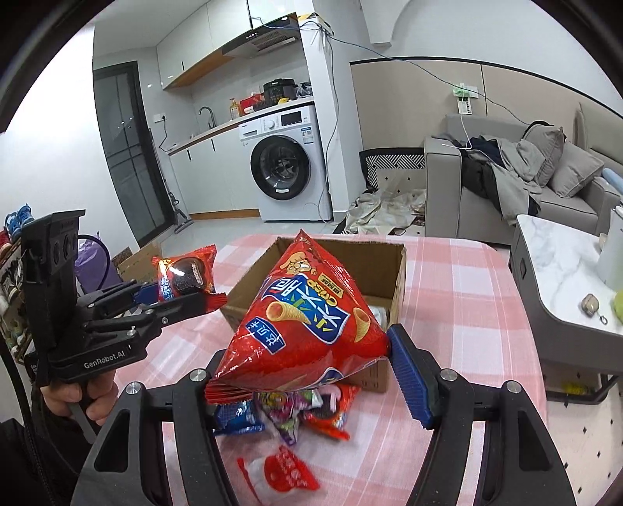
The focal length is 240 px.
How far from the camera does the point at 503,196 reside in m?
1.036

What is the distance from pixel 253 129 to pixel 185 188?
1456mm

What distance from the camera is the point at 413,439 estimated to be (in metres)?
0.215

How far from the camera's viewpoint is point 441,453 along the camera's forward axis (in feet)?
0.141

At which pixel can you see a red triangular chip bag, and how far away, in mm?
[308,323], 92 mm

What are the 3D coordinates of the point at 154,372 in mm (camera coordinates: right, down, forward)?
(-316, 194, 340)

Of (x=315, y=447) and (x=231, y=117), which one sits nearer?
(x=315, y=447)

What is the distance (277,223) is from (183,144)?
1.647 metres

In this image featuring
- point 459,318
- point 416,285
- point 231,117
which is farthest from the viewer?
point 231,117

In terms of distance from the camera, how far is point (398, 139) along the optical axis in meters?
2.154

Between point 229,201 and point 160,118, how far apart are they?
1.648 m

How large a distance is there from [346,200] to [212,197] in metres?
1.664

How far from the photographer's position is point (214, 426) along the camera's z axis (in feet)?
0.202

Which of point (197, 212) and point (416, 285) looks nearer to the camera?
point (416, 285)

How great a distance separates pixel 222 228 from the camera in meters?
2.420

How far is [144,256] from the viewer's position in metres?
1.384

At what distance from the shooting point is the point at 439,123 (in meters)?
1.886

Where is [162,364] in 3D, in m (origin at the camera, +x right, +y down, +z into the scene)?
(-0.306, 0.181, 0.356)
